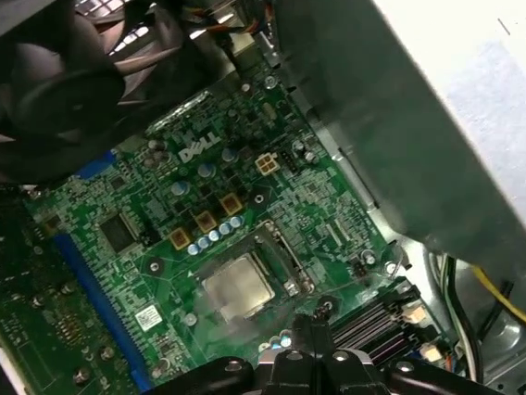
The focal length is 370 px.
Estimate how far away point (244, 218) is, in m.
0.220
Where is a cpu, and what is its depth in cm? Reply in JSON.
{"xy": [237, 286], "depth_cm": 21.4}
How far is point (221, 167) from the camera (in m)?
0.222
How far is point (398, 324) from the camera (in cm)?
21.0
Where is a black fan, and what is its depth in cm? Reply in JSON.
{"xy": [56, 71], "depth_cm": 11.0}
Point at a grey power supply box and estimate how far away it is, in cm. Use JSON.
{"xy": [473, 89], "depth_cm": 7.9}
